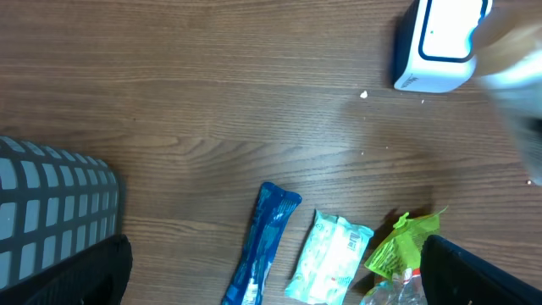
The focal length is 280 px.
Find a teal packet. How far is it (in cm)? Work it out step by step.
Pixel: (337, 241)
Edges: (302, 251), (355, 272)
Span in the image = √((355 - 302)² + (272 - 251)²) = 57 px
Physical span ≈ 7.5 cm
Distance = focal length × physical span / span in the image = 280 × 7.5 / 57 = 36.8 cm
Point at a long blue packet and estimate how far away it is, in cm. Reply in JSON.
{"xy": [279, 202], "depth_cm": 37.7}
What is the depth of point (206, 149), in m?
0.416
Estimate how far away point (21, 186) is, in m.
0.210
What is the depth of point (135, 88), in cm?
42.4
